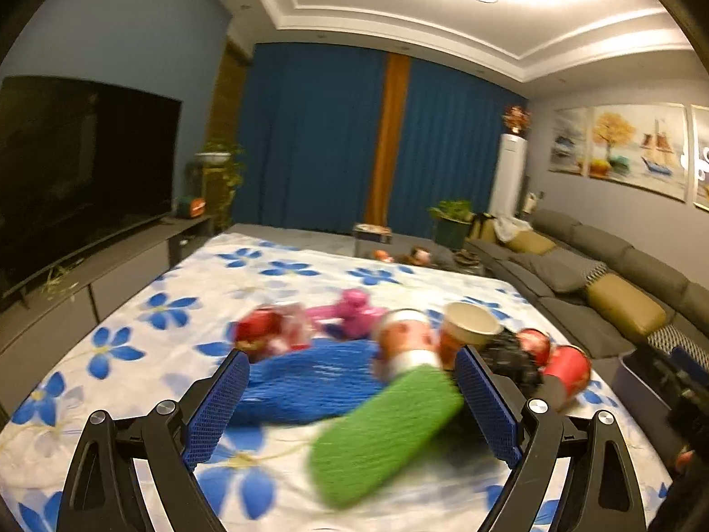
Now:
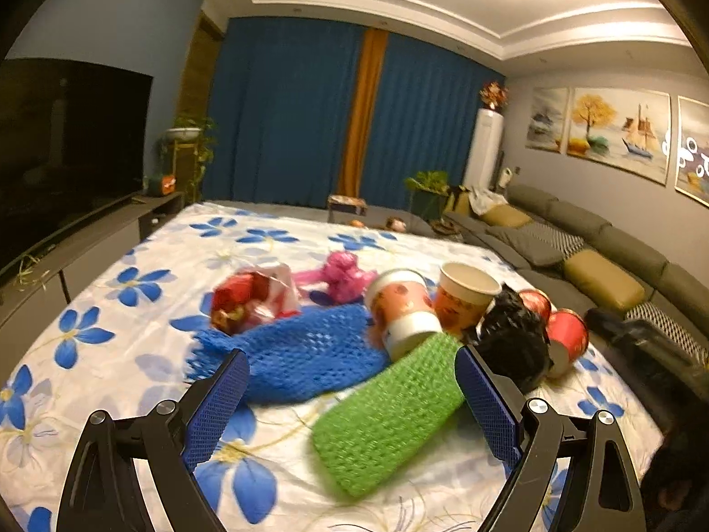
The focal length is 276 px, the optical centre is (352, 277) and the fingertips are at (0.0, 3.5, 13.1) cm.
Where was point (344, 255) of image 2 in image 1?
[356, 292]
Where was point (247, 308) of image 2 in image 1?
[265, 341]
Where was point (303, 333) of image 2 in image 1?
[313, 365]
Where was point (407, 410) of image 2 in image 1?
[393, 428]
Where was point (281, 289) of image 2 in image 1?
[295, 325]
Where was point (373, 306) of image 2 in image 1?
[380, 342]
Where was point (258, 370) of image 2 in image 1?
[269, 394]
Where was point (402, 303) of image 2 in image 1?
[403, 341]
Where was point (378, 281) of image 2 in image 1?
[385, 320]
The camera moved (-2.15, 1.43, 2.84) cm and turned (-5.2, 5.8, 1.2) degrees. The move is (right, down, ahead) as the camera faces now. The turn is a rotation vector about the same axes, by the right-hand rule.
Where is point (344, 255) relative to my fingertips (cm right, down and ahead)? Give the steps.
Same point in image 1: (356, 292)
Lens distortion: small
With the camera's turn undone = (356, 292) rotated by (5.2, -5.8, -1.2) degrees = (328, 267)
Shift in x = 328 - 344 = -16 px
Pixels from centre = 328 - 352 = -24 px
Depth = (focal length × move right - pixels from centre × move ahead) / shift = (276 × (-2.15) - (-24) × 2.84) / (-16) = (-593.4 - (-68.16)) / (-16) = -525.24 / (-16) = 32.8 cm
Right of the camera = (x - centre x) × depth / focal length = (344 - 352) × 32.8 / 276 = -1.0 cm
Down from the camera = (y - centre y) × depth / focal length = (255 - 277) × 32.8 / 276 = -2.6 cm
From the fingertips = (right, down, depth) - fingertips = (-1.0, -2.6, 32.8) - (0.0, 3.5, 13.1) = (-1.0, -6.1, 19.7) cm
Would the fingertips close on that exact spot? no
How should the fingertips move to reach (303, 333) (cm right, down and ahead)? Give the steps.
Same point in image 1: (313, 365)
Lens distortion: too large to triangulate
Depth by eye ≈ 22.0 cm
Right of the camera ≈ -4.0 cm
Down from the camera ≈ 4.6 cm
From the fingertips = (right, down, depth) - fingertips = (-4.0, 4.6, 22.0) - (0.0, 3.5, 13.1) = (-4.0, 1.1, 8.9) cm
Would the fingertips close on that exact spot? no
